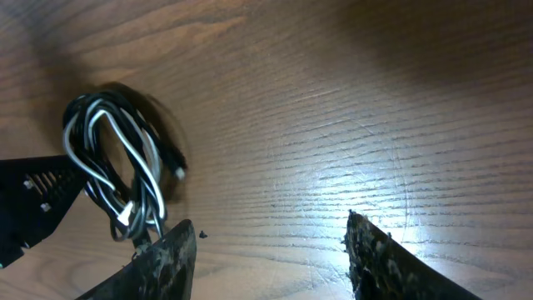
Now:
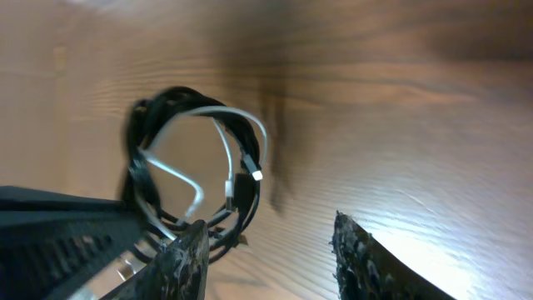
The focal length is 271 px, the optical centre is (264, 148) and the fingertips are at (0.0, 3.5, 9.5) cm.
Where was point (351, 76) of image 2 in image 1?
[147, 28]
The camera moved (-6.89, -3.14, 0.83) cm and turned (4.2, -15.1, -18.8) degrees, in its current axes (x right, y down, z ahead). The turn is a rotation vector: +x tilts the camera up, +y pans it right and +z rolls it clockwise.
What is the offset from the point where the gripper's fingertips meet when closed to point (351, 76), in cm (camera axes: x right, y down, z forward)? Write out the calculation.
Match in image 1: (147, 28)
Lens distortion: small
Without the rotation = (147, 28) rotated by (-4.2, 15.1, 18.8) degrees = (263, 39)
Parallax in x = 263 - 351 = -88 px
Pixels from centre = 263 - 264 = -1 px
Depth = (focal length * move right - pixels from centre * move ahead) / parallax = (271 * (-6.89) - (-1) * 0.83) / (-88) = (-1867.19 - (-0.83)) / (-88) = -1866.36 / (-88) = 21.2 cm
Right of the camera = (x - centre x) * depth / focal length = (351 - 264) * 21.2 / 271 = 6.8 cm
Down from the camera = (y - centre y) * depth / focal length = (76 - 148) * 21.2 / 271 = -5.6 cm
Offset = (right, down, depth) - fingertips = (6.8, -5.6, 21.2) - (0.0, 3.5, 9.5) = (6.8, -9.1, 11.7) cm
Would closing now pinch that exact spot? no
